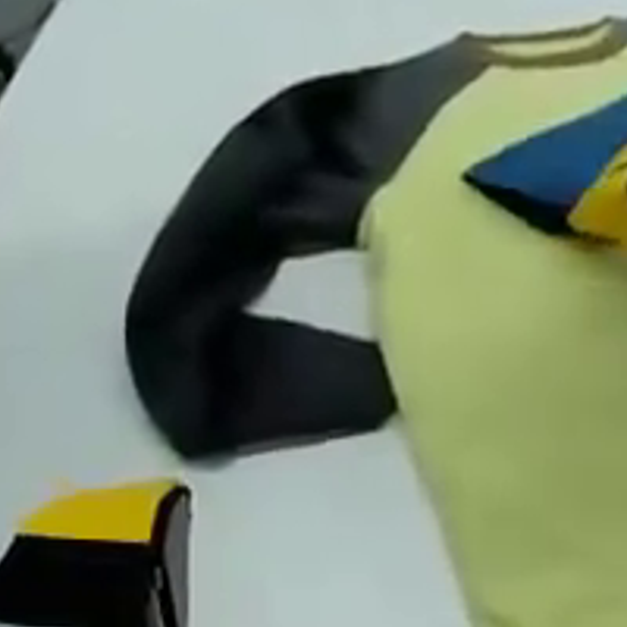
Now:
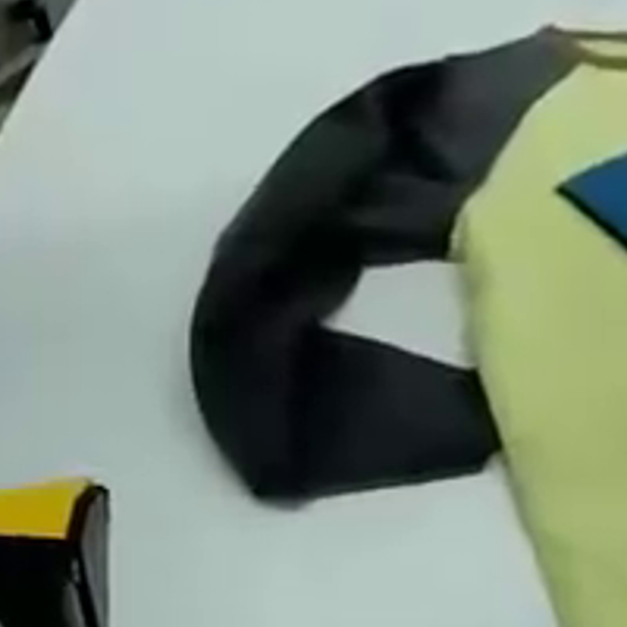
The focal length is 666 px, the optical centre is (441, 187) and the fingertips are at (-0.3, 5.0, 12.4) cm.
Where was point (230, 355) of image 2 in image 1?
[158, 341]
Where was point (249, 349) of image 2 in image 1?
[174, 334]
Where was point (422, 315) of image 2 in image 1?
[333, 297]
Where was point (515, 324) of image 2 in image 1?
[416, 300]
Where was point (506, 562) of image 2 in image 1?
[405, 512]
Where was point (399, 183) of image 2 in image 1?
[315, 181]
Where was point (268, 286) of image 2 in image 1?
[193, 278]
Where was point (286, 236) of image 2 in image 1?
[212, 233]
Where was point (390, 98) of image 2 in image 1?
[305, 107]
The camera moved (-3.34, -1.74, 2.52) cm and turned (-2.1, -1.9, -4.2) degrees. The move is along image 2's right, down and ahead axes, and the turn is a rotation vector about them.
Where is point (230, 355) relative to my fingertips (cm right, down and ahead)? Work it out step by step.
In image 1: (158, 341)
Lens distortion: significant, but it mostly cancels in the depth
Without the rotation = (158, 341) rotated by (2.1, 1.9, 4.2) degrees = (176, 294)
Disparity in y = 294 − 355 = -61 px
Pixels from centre = 294 − 187 = 107 px
Depth = (focal length × move down − pixels from centre × move ahead) / disparity = (666 × (-1.74) − 107 × 2.52) / (-61) = (-1158.84 − 269.64) / (-61) = -1428.48 / (-61) = 23.4 cm
Right of the camera ≈ -7.9 cm
Down from the camera ≈ 6.3 cm
From the fingertips = (right, down, depth) − fingertips = (-7.9, 6.3, 23.4) − (-0.3, 5.0, 12.4) = (-7.6, 1.3, 11.0) cm
Is that point where the fingertips would close? no
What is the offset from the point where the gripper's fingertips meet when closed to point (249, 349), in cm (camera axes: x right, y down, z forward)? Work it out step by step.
In image 1: (174, 334)
Lens distortion: significant, but it mostly cancels in the depth
Without the rotation = (174, 334) rotated by (2.1, 1.9, 4.2) degrees = (192, 288)
Disparity in y = 288 − 349 = -61 px
Pixels from centre = 288 − 187 = 101 px
Depth = (focal length × move down − pixels from centre × move ahead) / disparity = (666 × (-1.74) − 101 × 2.52) / (-61) = (-1158.84 − 254.52) / (-61) = -1413.36 / (-61) = 23.2 cm
Right of the camera ≈ -7.1 cm
Down from the camera ≈ 5.9 cm
From the fingertips = (right, down, depth) − fingertips = (-7.1, 5.9, 23.2) − (-0.3, 5.0, 12.4) = (-6.8, 0.9, 10.8) cm
Is that point where the fingertips would close? no
